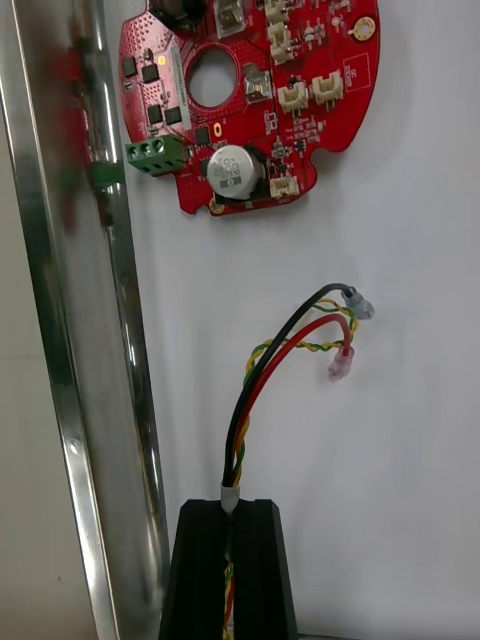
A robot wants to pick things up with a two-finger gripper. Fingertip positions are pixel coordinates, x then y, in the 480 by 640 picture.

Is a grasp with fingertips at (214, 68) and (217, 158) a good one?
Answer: No

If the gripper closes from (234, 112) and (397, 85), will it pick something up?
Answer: No

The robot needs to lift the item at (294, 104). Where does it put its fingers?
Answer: [[308, 45], [312, 144]]

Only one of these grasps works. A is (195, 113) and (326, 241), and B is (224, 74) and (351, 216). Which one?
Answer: A

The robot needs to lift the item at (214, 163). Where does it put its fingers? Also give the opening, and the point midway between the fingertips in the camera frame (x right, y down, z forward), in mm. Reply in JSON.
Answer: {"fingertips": [[235, 237], [256, 102]], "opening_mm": 43, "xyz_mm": [5, -49, 132]}

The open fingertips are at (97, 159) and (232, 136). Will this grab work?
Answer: No

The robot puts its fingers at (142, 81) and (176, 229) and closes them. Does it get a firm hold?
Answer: Yes

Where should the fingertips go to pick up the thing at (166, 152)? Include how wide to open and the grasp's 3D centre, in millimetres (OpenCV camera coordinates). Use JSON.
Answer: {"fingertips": [[151, 110], [171, 201]], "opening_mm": 32, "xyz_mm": [-25, -59, 142]}

